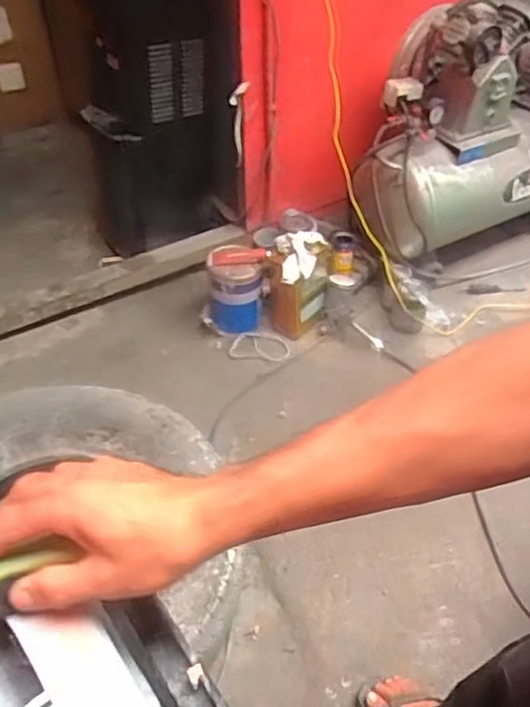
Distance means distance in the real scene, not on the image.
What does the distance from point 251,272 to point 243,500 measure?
5.267 ft

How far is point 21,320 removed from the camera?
1.972m

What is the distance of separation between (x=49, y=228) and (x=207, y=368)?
96.0 cm

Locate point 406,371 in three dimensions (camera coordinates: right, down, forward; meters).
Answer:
(0.432, 0.066, 1.965)

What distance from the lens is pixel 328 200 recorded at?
2.428m

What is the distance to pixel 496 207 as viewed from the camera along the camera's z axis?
6.922 ft

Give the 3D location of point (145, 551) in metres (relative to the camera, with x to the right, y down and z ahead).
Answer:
(-0.070, 0.119, 0.378)

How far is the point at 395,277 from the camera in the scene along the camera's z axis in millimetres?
2047

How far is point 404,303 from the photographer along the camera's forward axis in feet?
6.740

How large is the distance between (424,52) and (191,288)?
3.232ft

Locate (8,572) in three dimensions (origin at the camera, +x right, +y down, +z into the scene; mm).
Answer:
(-162, 141, 403)

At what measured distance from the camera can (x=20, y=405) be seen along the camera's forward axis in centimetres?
147.1

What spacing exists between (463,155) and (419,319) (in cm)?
49.7

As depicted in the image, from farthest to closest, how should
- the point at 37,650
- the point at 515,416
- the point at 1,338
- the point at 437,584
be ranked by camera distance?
1. the point at 1,338
2. the point at 437,584
3. the point at 37,650
4. the point at 515,416

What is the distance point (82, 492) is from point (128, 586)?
0.063 meters

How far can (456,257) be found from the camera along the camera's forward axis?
236.1 centimetres

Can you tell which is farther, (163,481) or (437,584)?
(437,584)

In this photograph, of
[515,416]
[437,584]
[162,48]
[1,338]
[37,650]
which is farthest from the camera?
[1,338]

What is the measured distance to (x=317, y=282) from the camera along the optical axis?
2023 millimetres

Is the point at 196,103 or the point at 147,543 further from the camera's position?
the point at 196,103

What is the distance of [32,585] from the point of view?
397 mm

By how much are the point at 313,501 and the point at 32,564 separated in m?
0.186
